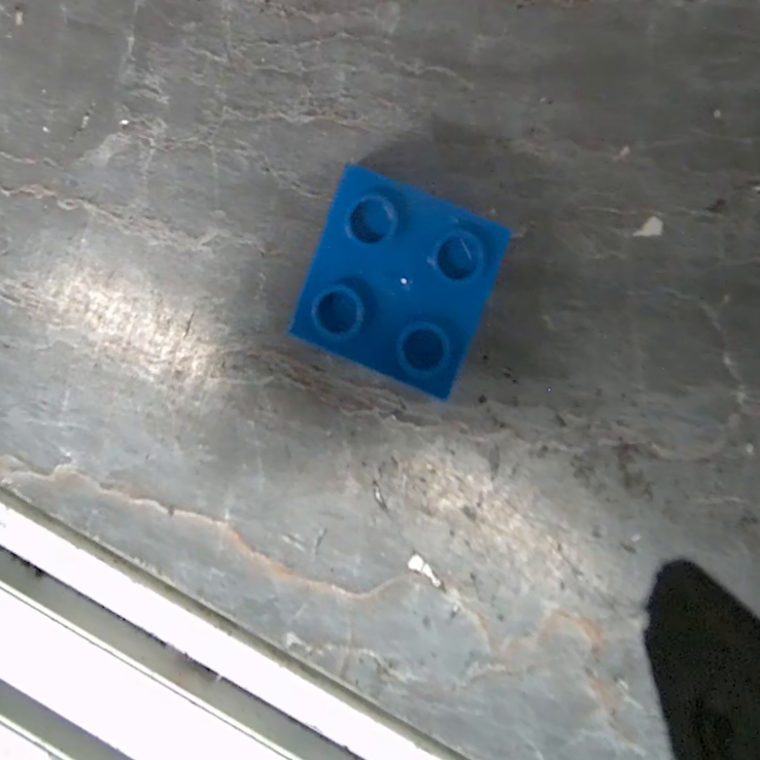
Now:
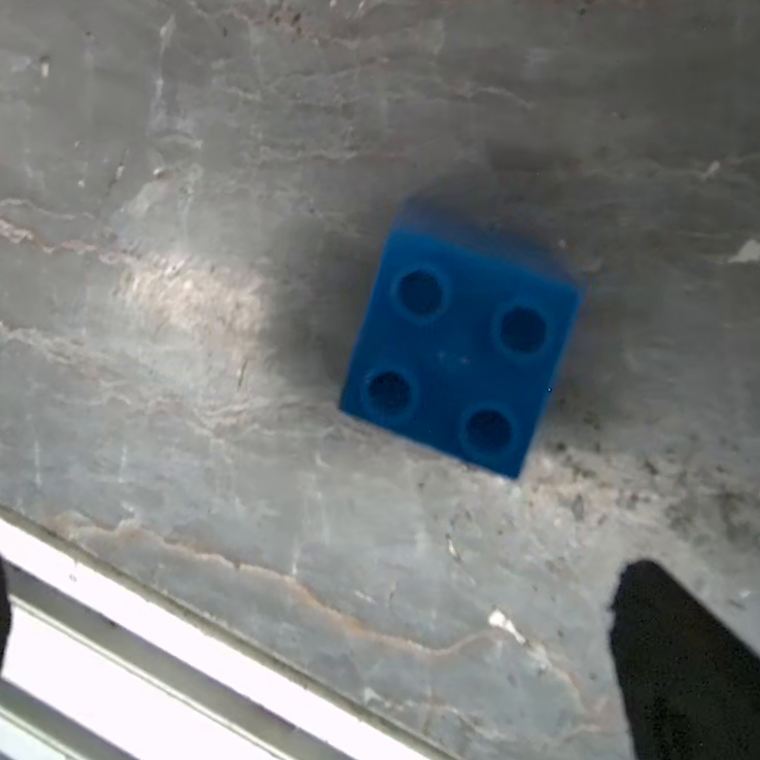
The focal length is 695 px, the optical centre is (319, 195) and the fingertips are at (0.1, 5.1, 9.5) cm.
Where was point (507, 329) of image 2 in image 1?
[445, 256]
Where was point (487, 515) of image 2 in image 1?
[412, 462]
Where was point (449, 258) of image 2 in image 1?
[397, 193]
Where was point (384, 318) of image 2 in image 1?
[336, 243]
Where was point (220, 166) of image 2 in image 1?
[184, 122]
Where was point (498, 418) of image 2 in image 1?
[433, 337]
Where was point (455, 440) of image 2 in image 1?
[393, 358]
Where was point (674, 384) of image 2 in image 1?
[583, 343]
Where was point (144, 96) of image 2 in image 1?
[115, 51]
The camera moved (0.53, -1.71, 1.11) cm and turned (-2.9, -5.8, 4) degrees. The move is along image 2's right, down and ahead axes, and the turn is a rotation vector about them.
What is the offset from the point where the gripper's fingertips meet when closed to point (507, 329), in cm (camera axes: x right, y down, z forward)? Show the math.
Same point in image 1: (445, 256)
Lens distortion: small
With the camera's turn undone = (445, 256) rotated by (2.9, 5.8, -4) degrees = (522, 210)
Shift in y = 210 - 329 = -119 px
Pixels from centre = 210 - 195 = 15 px
Depth = (focal length * move down - pixels from centre * move ahead) / shift = (695 * (-1.71) - 15 * 1.11) / (-119) = (-1188.45 - 16.65) / (-119) = -1205.1 / (-119) = 10.1 cm
Right of the camera ~ 2.8 cm
Down from the camera ~ 1.8 cm
Offset = (right, down, depth) - fingertips = (2.8, 1.8, 10.1) - (0.1, 5.1, 9.5) = (2.7, -3.3, 0.6) cm
Between the fingers? no
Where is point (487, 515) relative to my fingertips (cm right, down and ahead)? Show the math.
Same point in image 1: (412, 462)
Lens distortion: small
With the camera's turn undone = (412, 462) rotated by (2.9, 5.8, -4) degrees = (500, 418)
Shift in y = 418 - 515 = -97 px
Pixels from centre = 418 - 195 = 223 px
Depth = (focal length * move down - pixels from centre * move ahead) / shift = (695 * (-1.71) - 223 * 1.11) / (-97) = (-1188.45 - 247.53) / (-97) = -1435.98 / (-97) = 14.8 cm
Right of the camera ~ 3.6 cm
Down from the camera ~ 6.4 cm
Offset = (right, down, depth) - fingertips = (3.6, 6.4, 14.8) - (0.1, 5.1, 9.5) = (3.5, 1.3, 5.3) cm
Between the fingers? no
